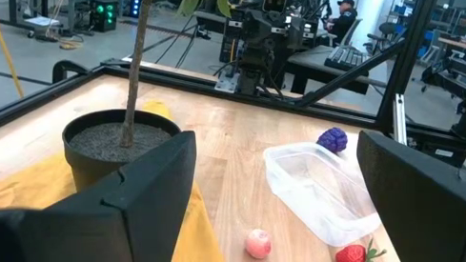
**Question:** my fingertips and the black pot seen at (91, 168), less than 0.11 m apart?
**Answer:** nope

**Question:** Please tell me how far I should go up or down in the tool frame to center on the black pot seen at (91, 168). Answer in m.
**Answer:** 0.106 down

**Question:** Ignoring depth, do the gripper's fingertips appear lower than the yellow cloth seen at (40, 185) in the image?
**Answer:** nope

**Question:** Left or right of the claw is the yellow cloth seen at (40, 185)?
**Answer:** left

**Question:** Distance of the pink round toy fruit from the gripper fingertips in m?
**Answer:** 0.263

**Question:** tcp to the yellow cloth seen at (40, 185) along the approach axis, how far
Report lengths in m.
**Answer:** 0.203

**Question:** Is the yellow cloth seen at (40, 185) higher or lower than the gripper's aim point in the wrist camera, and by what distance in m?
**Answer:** 0.168 down

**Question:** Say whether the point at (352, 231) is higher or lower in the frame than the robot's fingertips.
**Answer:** lower

